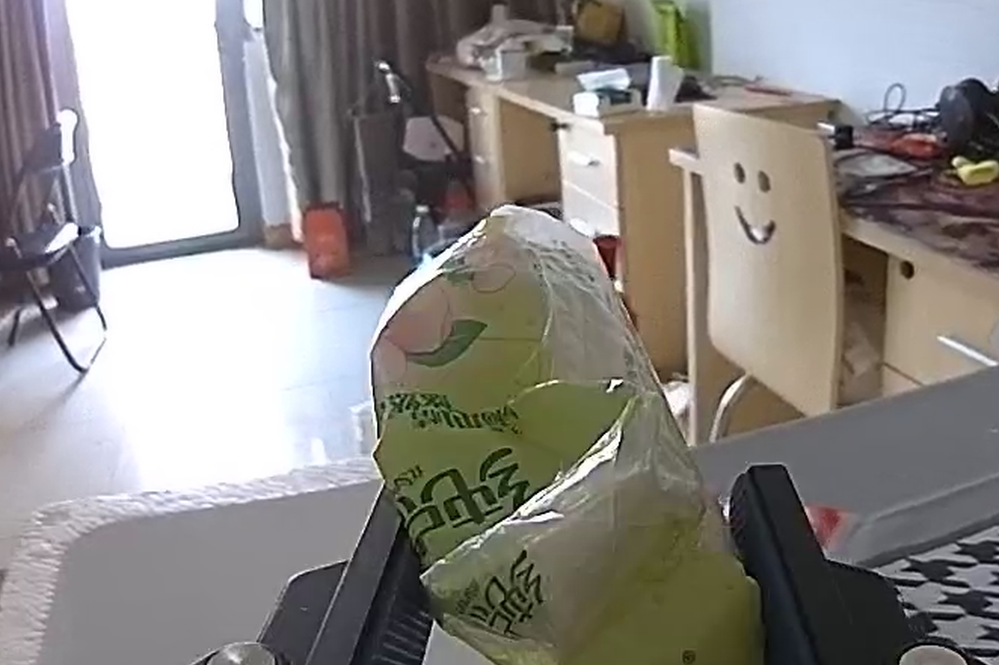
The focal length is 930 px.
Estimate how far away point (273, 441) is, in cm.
216.9
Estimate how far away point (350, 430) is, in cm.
222.8
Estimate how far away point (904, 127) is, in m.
1.566
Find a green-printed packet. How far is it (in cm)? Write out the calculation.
Location: (530, 450)
Edge pixels: (447, 628), (713, 504)
Span in the image = sqrt((713 - 447)^2 + (628 - 504)^2) = 293 px
True span ≈ 3.2 cm
Depth = focal length * true span / span in the image = 930 * 3.2 / 293 = 10.2 cm
